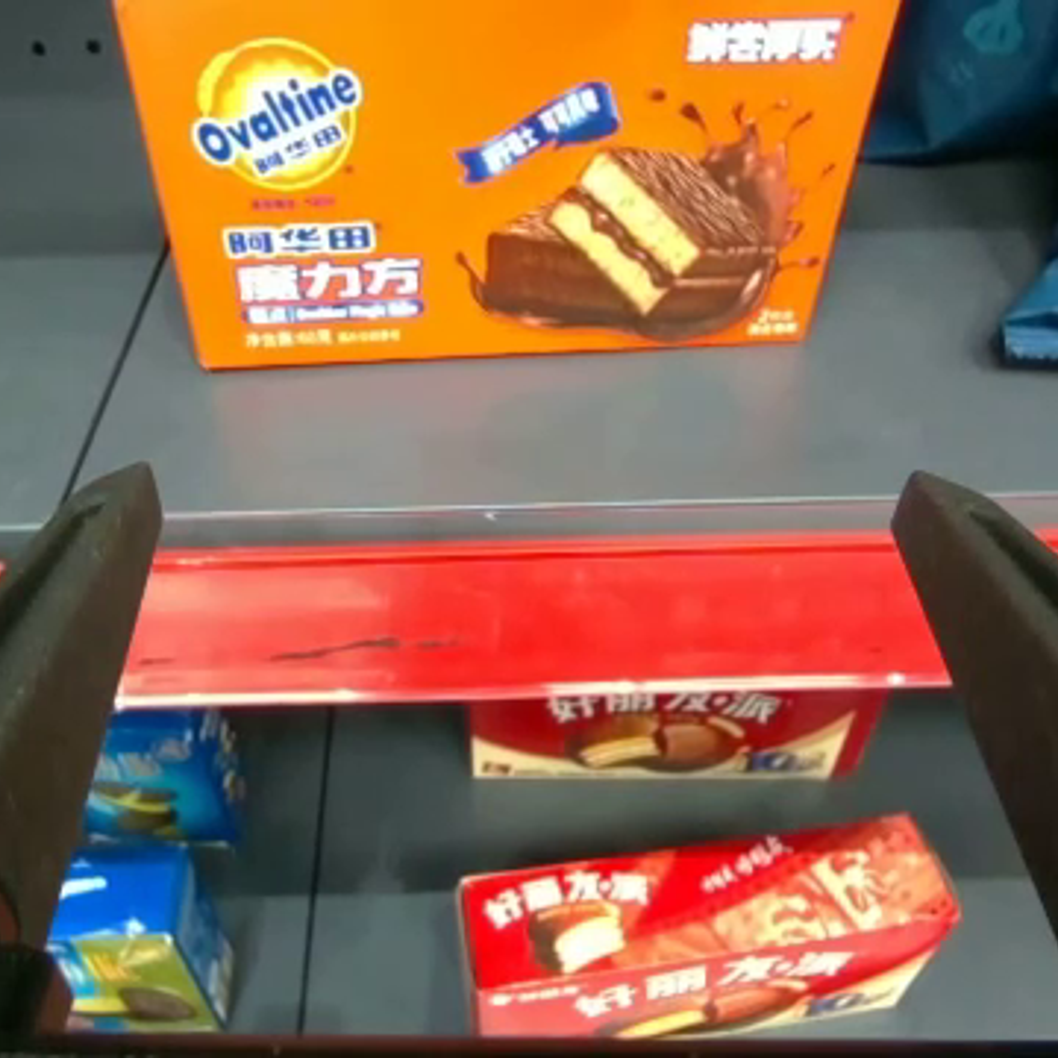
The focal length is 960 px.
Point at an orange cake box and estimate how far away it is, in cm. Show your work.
Location: (545, 177)
Edge pixels: (157, 183), (847, 183)
Size in pixels = 847 − 157 = 690 px
Physical size ≈ 17.7 cm
Distance = focal length × physical size / size in pixels = 960 × 17.7 / 690 = 24.6 cm
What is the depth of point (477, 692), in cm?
25.3
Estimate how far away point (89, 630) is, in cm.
9.9
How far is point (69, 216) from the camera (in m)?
0.359
